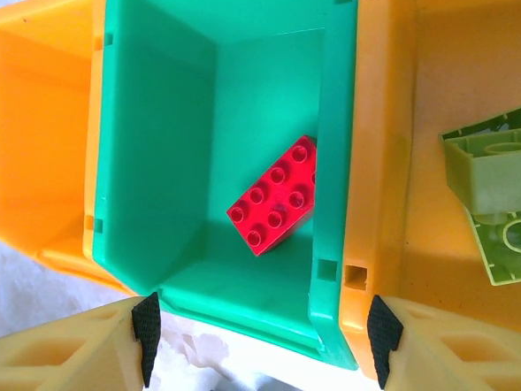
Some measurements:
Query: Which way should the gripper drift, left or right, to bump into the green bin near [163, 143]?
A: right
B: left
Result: B
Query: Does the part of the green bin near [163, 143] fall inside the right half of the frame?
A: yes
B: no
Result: B
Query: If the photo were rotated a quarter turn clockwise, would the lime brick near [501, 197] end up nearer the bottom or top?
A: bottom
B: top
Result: A
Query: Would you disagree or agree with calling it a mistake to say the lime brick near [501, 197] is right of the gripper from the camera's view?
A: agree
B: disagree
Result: B
